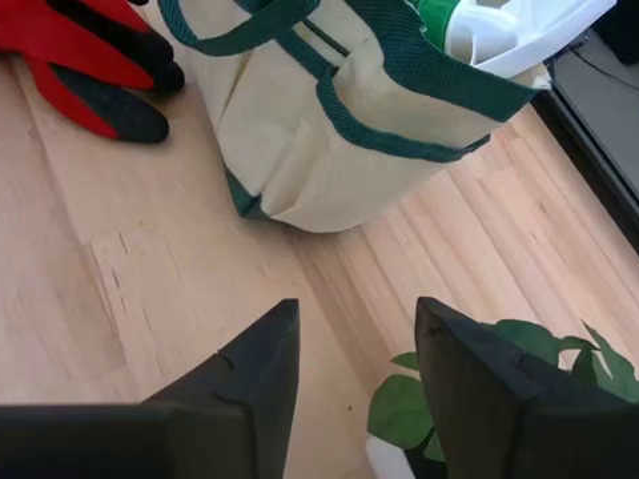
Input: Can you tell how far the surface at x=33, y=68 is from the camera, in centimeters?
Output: Roughly 24.6cm.
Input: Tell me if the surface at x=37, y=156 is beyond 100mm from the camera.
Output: yes
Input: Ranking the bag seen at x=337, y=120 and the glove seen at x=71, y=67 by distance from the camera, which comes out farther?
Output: The glove is farther.
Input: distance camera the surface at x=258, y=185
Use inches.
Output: Its depth is about 9.7in.
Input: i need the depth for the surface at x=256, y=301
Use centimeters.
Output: I'd say 25.4cm.
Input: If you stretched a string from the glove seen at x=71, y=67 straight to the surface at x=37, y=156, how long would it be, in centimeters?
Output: 5.5cm or so.
